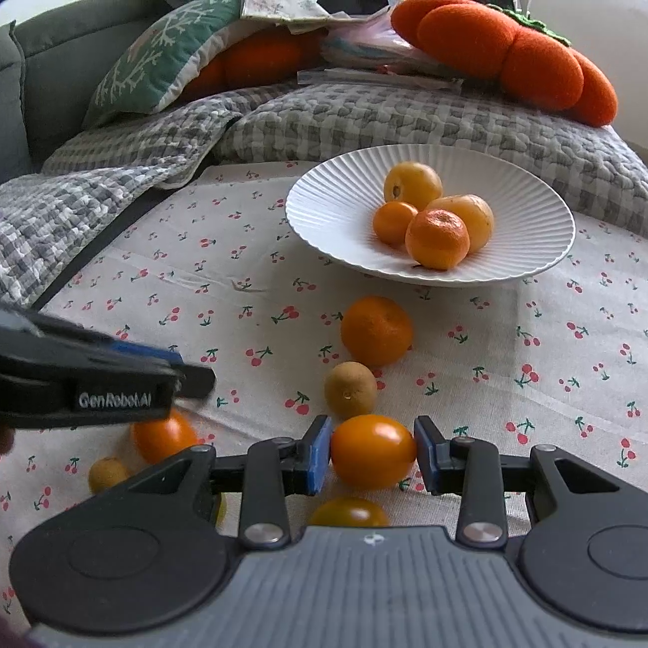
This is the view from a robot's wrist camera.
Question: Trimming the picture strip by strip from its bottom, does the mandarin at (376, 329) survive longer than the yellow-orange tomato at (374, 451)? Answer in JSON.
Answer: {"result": "yes"}

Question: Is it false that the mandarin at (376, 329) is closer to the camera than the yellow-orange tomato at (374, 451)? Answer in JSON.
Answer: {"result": "yes"}

